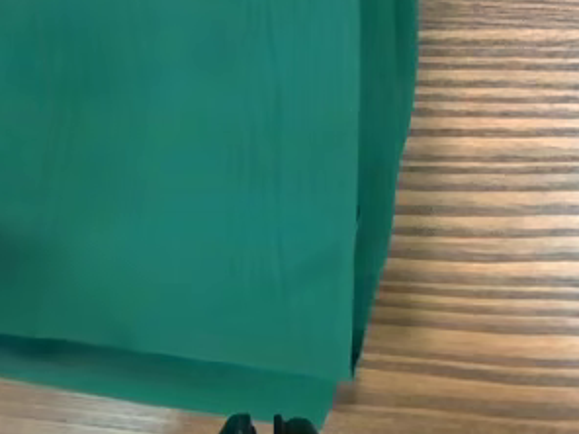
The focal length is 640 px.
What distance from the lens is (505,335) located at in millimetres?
224

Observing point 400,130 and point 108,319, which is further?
point 108,319

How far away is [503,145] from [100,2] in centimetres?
12.4

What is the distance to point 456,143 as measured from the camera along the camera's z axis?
0.191m

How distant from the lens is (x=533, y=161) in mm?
190

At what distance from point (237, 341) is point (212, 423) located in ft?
0.234

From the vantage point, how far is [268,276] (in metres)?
0.209

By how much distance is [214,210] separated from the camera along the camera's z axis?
0.201 m

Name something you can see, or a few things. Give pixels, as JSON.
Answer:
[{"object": "green cloth", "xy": [14, 137]}]

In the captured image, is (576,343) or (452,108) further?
(576,343)

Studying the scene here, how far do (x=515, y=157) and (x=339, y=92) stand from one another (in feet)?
0.188

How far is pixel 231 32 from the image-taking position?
0.175 meters

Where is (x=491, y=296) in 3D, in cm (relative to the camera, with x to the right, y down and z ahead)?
(6.9, 2.7, 21.7)

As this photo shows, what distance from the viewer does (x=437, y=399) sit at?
9.70 inches

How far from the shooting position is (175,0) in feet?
0.572

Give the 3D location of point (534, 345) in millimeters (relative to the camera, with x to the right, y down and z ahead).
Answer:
(86, 45, 225)

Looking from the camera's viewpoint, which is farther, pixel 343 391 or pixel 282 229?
pixel 343 391

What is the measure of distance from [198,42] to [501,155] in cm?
9.5
